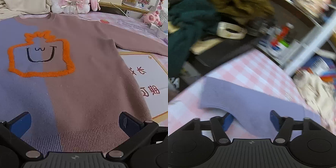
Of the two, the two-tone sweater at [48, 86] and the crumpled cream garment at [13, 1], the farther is the crumpled cream garment.
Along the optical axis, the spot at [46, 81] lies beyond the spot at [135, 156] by eight inches.
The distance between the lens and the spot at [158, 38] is twenty-one inches.
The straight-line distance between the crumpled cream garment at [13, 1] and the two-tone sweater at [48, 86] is sixteen inches.
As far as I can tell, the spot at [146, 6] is twenty-seven inches from the camera.
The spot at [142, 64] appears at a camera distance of fourteen inches.
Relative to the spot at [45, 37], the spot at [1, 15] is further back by two inches.
